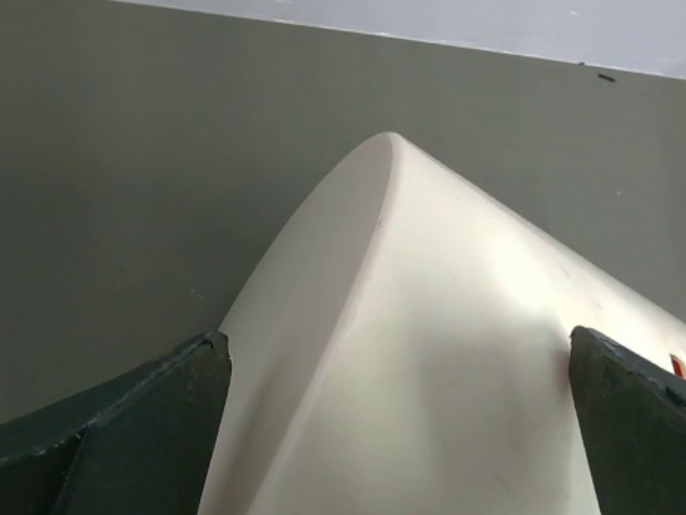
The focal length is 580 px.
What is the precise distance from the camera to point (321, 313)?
13.5 cm

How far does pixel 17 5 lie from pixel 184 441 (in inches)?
12.68

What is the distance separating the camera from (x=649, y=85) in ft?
1.760

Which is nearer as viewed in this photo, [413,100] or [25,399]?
[25,399]

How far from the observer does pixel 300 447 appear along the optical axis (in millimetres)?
113

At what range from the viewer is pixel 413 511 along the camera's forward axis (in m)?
0.117

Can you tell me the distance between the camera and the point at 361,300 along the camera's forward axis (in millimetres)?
124

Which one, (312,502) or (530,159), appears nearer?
(312,502)

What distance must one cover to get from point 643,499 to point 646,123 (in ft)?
1.708

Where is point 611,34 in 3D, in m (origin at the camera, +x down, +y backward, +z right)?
(-0.186, -0.467, 0.223)

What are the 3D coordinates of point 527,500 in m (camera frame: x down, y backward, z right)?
(0.055, -0.127, 0.042)

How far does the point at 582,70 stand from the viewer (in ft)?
1.659

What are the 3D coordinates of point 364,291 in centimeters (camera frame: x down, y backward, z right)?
(0.7, -12.5, 0.5)

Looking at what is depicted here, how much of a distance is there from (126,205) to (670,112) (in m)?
0.498

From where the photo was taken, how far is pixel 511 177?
1.497 feet

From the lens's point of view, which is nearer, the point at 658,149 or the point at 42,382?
the point at 42,382

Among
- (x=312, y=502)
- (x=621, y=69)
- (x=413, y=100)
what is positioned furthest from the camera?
(x=621, y=69)

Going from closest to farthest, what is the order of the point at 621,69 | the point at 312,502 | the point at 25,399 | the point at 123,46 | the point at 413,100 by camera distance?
the point at 312,502, the point at 25,399, the point at 123,46, the point at 413,100, the point at 621,69

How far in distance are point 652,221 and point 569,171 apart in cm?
10.4

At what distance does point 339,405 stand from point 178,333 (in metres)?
0.249

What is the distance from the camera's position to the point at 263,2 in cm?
38.4

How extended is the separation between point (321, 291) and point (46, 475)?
0.075 m

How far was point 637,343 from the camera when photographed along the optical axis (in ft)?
0.521
